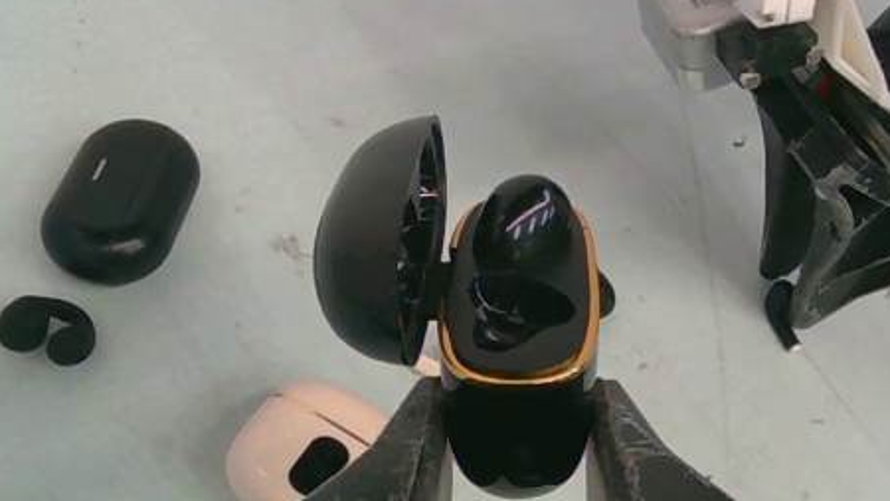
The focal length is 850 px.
The closed black case — how wide is it in reality in inches? Format: JSON -> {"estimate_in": 1.5}
Point to the cream case, then give the depth in inches. Format: JSON -> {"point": [301, 450], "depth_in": 9.6}
What's the z-distance of the glossy black earbud @ (x=521, y=222) from the camera in inches? Format: JSON -> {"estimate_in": 5.2}
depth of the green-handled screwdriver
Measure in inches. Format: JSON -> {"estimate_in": null}
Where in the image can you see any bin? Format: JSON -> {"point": null}
